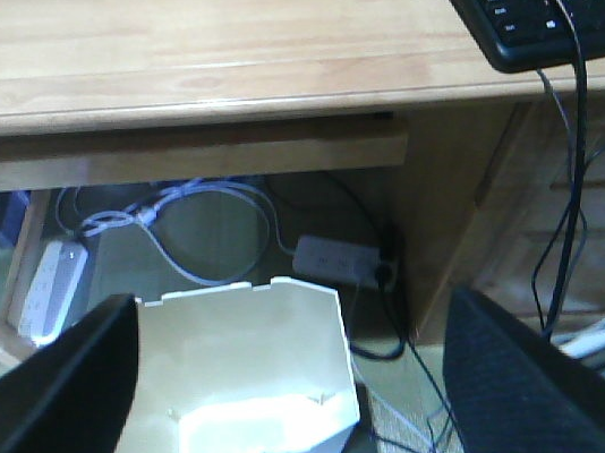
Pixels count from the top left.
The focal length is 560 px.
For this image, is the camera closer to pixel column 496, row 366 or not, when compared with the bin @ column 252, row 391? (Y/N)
Y
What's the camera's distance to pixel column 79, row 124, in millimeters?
Its depth is about 456 mm.
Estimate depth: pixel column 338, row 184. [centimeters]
Pixel column 338, row 184 sits about 133.3 cm away.
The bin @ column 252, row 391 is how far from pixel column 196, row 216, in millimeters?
I'd say 477 mm.
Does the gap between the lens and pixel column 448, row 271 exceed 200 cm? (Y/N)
N
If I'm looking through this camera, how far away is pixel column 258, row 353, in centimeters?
84.0 cm, roughly.
